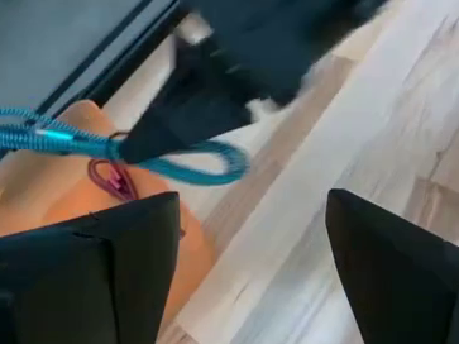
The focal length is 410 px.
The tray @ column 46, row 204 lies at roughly forty-one centimetres from the camera.
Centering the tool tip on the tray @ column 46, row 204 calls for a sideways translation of eighteen centimetres left.
